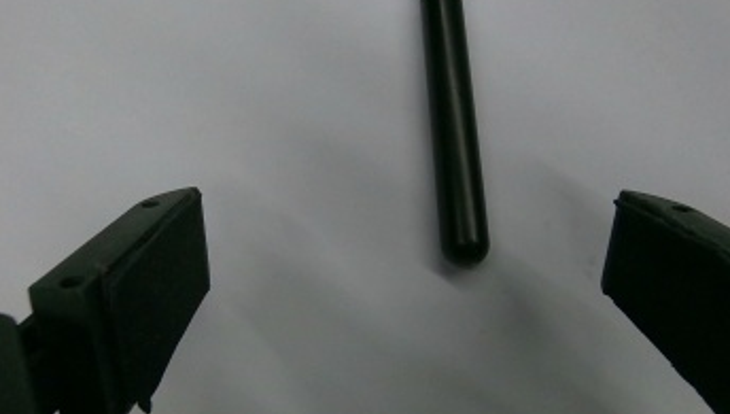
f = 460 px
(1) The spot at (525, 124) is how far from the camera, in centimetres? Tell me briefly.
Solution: The distance from the camera to the spot at (525, 124) is 12.7 centimetres.
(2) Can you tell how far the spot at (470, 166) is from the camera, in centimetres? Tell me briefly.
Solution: The camera sees the spot at (470, 166) at a depth of 11.2 centimetres.
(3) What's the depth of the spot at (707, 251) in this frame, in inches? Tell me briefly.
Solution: The range from the camera to the spot at (707, 251) is 2.7 inches.
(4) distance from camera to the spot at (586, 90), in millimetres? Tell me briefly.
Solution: The camera is separated from the spot at (586, 90) by 131 millimetres.
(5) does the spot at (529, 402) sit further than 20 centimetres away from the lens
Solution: nope
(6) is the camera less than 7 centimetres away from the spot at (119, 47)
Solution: nope
